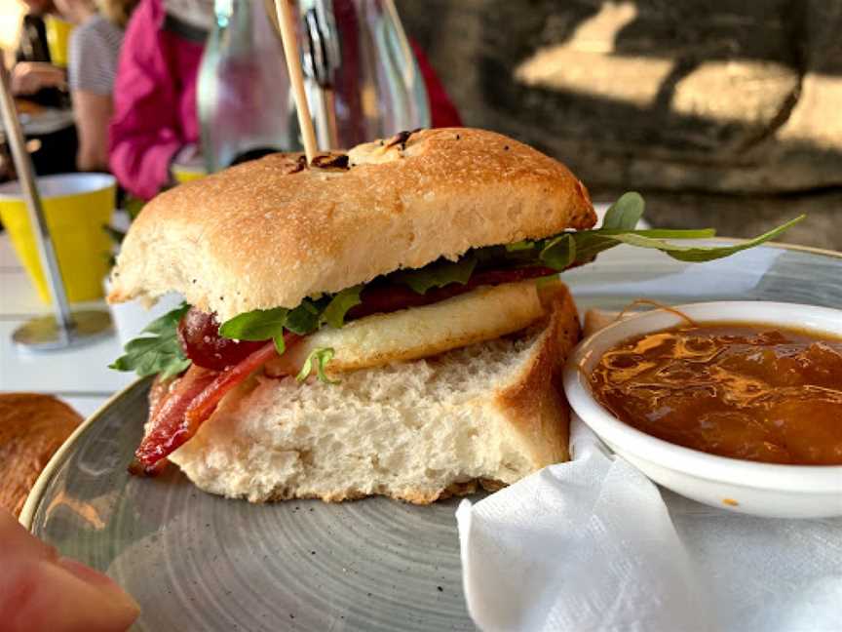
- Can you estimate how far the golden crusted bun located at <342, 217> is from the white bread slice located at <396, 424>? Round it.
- Around 5 cm.
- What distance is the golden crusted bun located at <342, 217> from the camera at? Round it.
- Around 28 cm.
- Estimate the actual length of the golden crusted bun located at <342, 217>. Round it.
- Somewhere around 11 cm.
